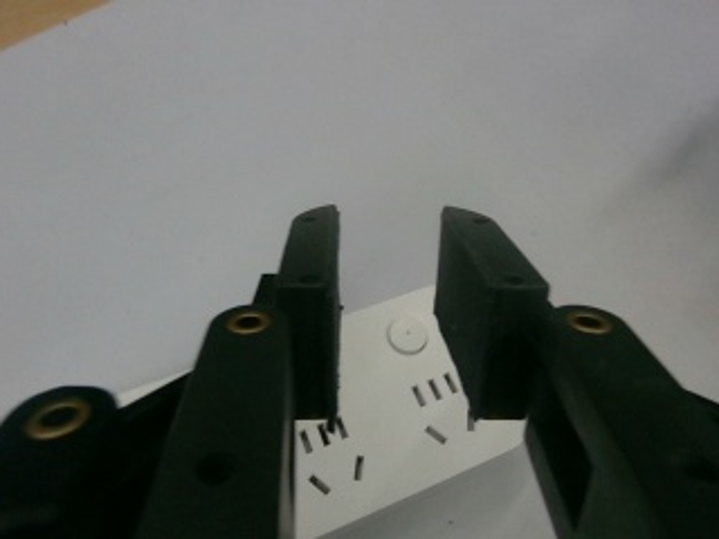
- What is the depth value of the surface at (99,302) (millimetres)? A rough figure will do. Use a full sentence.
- From the lens, the surface at (99,302) is about 218 mm away.
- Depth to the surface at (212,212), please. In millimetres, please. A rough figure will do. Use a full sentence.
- The surface at (212,212) has a depth from the camera of 247 mm.
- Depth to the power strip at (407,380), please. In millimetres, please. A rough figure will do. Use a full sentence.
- The power strip at (407,380) sits 173 mm from the camera.
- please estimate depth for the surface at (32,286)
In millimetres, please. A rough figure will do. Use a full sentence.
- In camera coordinates, the surface at (32,286) has a depth of 220 mm.
